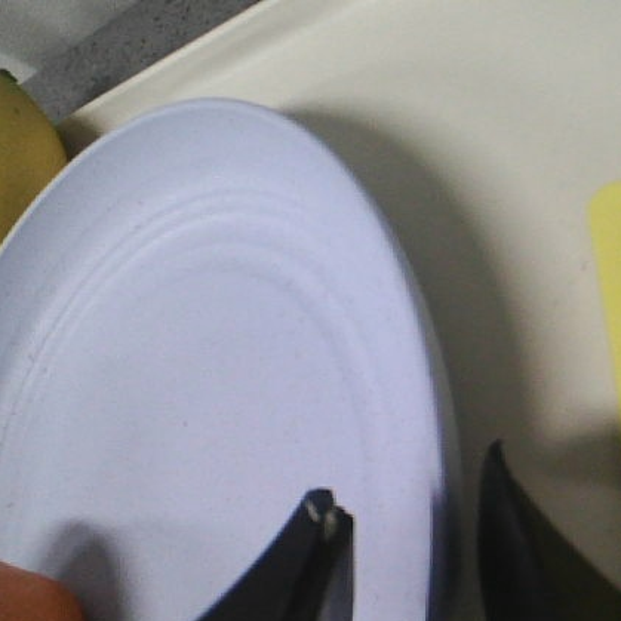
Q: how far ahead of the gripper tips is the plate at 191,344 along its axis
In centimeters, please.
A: The plate at 191,344 is 9.8 centimeters ahead.
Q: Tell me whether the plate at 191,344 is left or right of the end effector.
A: Easy: left.
